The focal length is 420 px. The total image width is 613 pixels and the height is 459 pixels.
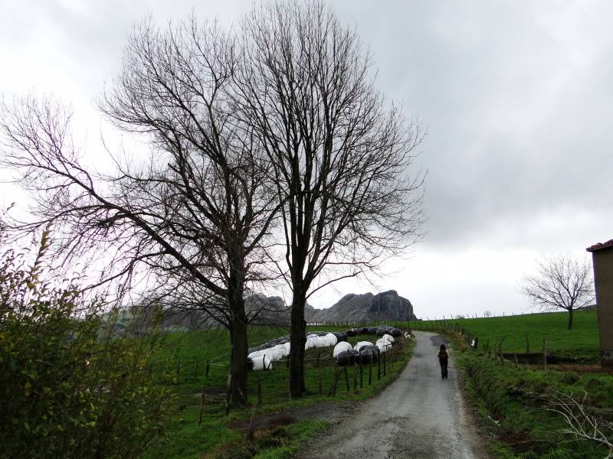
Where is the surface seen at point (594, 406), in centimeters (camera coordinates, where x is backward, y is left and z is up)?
(-975, -662, -408)

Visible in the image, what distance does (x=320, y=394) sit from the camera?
58.6 ft

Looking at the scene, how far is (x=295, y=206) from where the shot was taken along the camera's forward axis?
58.6ft

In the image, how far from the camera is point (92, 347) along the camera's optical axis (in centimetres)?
397

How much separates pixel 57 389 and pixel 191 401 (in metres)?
20.6

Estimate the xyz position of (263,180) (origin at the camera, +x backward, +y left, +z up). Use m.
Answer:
(-10.81, 1.08, 1.26)

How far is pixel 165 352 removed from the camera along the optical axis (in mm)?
5992

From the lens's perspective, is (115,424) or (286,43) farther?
(286,43)

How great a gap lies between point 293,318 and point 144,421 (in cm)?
1359

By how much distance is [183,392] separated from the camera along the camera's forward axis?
81.8 ft

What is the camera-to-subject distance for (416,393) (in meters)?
18.1

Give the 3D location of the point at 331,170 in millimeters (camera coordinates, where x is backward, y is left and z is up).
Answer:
(-18688, -1098, 2618)

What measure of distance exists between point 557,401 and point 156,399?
1007 centimetres

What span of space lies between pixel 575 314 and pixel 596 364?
44939 mm

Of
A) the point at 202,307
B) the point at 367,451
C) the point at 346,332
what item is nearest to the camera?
the point at 367,451

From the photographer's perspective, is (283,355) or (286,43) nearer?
(286,43)

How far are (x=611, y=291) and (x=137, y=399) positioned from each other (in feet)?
89.6

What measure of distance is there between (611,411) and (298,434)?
7.24 meters

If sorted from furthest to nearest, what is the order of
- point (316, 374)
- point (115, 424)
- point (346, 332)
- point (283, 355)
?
point (346, 332), point (283, 355), point (316, 374), point (115, 424)

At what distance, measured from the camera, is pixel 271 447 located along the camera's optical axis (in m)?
10.5

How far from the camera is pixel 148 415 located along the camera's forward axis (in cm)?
486

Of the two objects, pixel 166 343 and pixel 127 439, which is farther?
pixel 166 343

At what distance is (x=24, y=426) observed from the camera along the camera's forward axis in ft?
10.5
